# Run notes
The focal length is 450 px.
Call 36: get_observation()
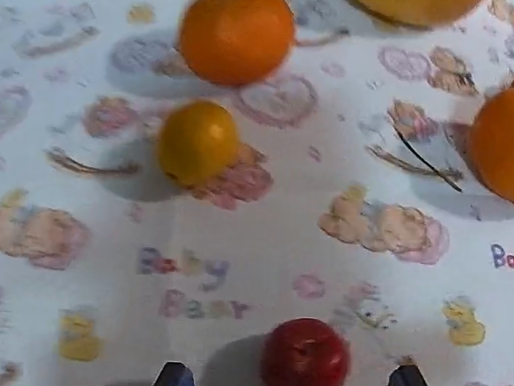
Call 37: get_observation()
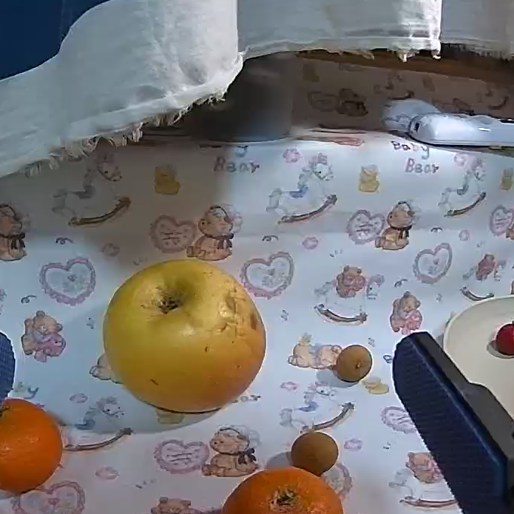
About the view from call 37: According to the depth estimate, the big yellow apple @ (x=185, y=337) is 21.5 cm from the camera.
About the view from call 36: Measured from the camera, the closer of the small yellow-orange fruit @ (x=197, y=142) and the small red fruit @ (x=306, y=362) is the small red fruit.
